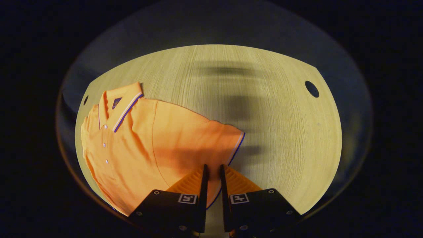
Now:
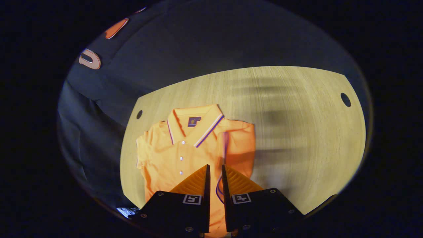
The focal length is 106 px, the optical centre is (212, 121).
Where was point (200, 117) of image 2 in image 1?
[121, 98]
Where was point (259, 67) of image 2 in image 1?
[203, 44]
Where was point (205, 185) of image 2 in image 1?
on the gripper
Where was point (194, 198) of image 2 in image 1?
on the gripper
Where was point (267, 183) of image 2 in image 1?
hidden
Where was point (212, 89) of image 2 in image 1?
[143, 66]
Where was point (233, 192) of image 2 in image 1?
on the gripper
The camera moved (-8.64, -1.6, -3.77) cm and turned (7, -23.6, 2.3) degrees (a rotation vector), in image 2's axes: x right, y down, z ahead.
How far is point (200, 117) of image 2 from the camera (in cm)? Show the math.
Same point in image 1: (121, 98)
Lens distortion: too large to triangulate
Depth ≈ 27.5 cm
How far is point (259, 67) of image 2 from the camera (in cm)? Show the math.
Same point in image 1: (203, 44)
Lens distortion: too large to triangulate
Depth ≈ 26.7 cm
